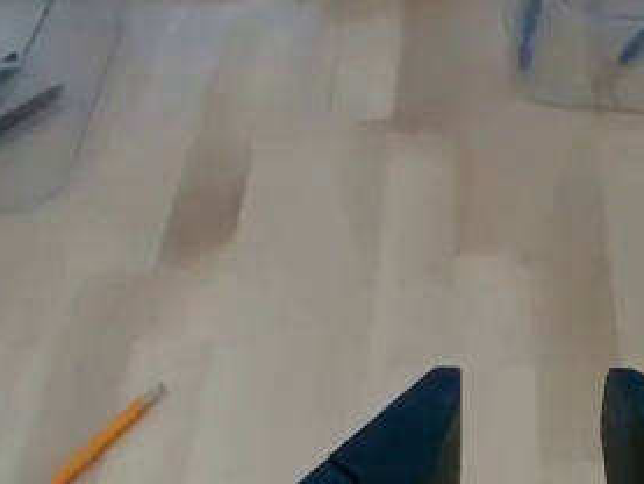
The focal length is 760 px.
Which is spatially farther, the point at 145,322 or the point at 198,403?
the point at 145,322

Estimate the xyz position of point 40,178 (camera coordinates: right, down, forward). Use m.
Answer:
(-0.192, -0.044, 0.575)

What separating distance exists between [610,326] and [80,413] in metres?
0.31

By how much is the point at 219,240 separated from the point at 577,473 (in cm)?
26.9

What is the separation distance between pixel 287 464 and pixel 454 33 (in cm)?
35.1

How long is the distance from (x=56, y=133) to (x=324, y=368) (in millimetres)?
293

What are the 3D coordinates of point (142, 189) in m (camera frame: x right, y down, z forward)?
(-0.119, -0.035, 0.551)

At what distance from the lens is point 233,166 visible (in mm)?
546

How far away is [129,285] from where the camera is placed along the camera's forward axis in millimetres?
503

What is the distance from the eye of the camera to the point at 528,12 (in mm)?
580

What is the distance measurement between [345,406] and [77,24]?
16.63 inches

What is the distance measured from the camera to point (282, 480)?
0.40 meters

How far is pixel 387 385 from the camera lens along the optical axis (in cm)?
42.1

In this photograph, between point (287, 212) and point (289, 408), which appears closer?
point (289, 408)

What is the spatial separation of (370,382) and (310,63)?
27.5 centimetres

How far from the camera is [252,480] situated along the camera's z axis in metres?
0.41

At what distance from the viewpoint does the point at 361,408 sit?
1.369 feet

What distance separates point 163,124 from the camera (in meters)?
0.58

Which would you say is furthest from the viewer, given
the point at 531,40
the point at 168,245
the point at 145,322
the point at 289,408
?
the point at 531,40

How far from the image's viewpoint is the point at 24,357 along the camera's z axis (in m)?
0.49

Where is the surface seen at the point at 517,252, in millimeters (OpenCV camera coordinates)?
(121, 6, 453)

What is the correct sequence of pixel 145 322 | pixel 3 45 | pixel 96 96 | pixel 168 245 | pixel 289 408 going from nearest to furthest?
1. pixel 289 408
2. pixel 145 322
3. pixel 168 245
4. pixel 96 96
5. pixel 3 45

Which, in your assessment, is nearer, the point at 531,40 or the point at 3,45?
the point at 531,40
